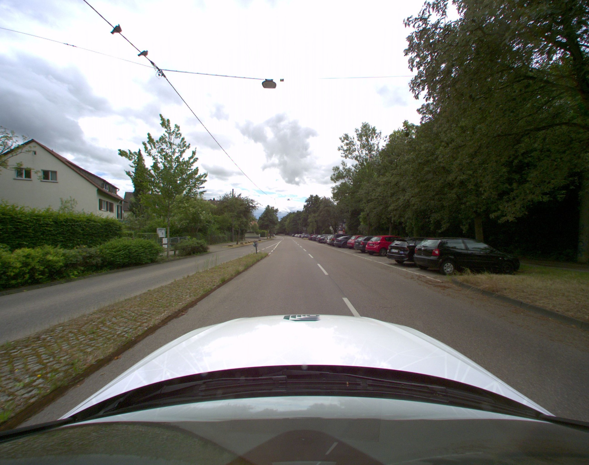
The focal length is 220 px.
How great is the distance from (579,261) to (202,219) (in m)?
26.4

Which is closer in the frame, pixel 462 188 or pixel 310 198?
pixel 462 188

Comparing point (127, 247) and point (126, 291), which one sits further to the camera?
point (127, 247)

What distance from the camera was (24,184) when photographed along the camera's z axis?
24.3m

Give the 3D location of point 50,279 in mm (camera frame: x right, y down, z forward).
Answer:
(-8000, 1549, 7111)

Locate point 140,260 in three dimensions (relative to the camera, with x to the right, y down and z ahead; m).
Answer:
(-7.58, 1.38, 10.57)

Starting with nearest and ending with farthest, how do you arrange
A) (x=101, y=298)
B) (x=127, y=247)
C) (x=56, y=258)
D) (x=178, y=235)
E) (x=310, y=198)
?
(x=101, y=298), (x=56, y=258), (x=127, y=247), (x=178, y=235), (x=310, y=198)

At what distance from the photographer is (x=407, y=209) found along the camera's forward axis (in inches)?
625

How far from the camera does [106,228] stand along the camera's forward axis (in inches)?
516

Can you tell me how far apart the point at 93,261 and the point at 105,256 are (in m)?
0.53

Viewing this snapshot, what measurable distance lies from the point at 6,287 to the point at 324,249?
19.1 meters

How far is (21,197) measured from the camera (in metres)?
24.2

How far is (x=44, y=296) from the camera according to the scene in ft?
18.9

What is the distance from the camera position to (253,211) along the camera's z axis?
31.2 m

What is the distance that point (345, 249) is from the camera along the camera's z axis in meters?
22.6

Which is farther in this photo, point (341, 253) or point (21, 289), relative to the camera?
point (341, 253)

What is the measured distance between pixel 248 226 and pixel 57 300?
43.0 meters

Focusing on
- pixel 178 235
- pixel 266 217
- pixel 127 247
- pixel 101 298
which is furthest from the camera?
pixel 266 217

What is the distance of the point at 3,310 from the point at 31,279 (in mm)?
2523

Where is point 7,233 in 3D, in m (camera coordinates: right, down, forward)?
(-11.50, 0.10, 8.71)

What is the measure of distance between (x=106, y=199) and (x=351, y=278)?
38.2 meters

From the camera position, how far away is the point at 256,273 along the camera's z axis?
28.1 ft

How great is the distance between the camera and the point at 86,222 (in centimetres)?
1197
